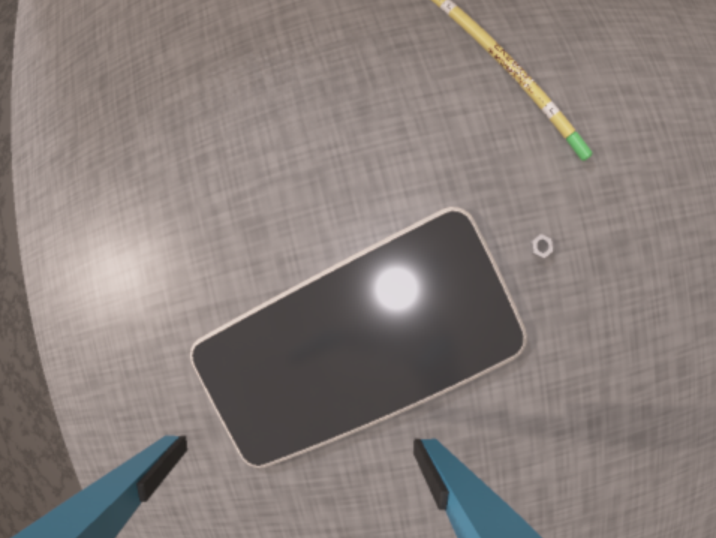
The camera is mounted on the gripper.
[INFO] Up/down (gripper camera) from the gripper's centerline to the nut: up
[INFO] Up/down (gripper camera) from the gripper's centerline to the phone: up
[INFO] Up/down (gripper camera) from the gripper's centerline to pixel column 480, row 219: up
